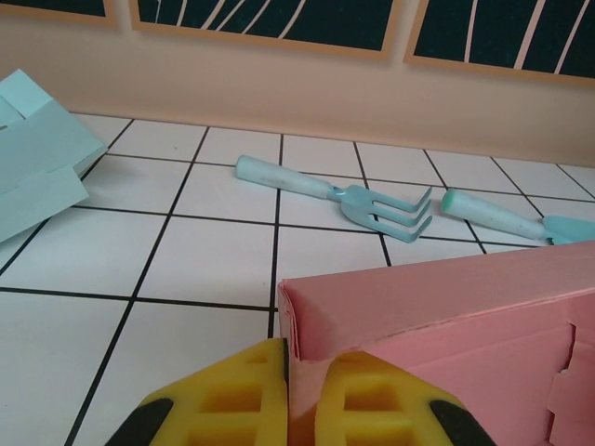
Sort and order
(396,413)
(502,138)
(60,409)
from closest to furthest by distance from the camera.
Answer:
(396,413)
(60,409)
(502,138)

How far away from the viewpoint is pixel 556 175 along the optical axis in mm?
500

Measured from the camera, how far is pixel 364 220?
14.05 inches

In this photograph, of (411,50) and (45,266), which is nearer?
(45,266)

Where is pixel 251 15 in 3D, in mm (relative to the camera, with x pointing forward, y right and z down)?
(450, -55, -259)

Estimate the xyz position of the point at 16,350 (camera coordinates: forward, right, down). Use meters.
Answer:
(0.221, -0.170, 0.076)

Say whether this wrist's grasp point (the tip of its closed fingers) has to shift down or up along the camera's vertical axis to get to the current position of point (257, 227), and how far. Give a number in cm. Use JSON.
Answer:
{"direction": "up", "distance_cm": 3.2}

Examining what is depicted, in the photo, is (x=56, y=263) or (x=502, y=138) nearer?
(x=56, y=263)

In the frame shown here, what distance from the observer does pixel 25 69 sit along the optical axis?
48.5cm

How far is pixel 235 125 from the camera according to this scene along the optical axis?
0.531m

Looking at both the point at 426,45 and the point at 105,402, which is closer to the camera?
the point at 105,402

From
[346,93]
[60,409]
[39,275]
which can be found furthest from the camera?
[346,93]

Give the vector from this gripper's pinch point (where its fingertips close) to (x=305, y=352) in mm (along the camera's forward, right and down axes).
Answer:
(-21, 1, -9)

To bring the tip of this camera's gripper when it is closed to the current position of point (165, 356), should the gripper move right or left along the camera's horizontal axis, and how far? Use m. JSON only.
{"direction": "left", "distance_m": 0.083}

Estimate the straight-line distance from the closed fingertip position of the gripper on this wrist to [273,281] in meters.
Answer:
0.197

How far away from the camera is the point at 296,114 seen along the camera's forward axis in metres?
0.522

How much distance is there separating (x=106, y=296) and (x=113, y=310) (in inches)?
0.59

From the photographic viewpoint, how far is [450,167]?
1.579 feet

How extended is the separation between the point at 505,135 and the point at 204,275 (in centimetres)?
48.7

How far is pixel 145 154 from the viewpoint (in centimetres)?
41.9

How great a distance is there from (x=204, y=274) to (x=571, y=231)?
1.205 feet

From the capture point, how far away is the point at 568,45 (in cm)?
47.1

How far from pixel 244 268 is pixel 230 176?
143 mm

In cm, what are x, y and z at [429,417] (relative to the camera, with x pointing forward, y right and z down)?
(5.8, 2.2, 3.1)

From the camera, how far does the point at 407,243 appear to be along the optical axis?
34.5 cm

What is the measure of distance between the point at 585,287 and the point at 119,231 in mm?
314

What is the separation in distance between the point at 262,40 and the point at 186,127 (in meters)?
0.149
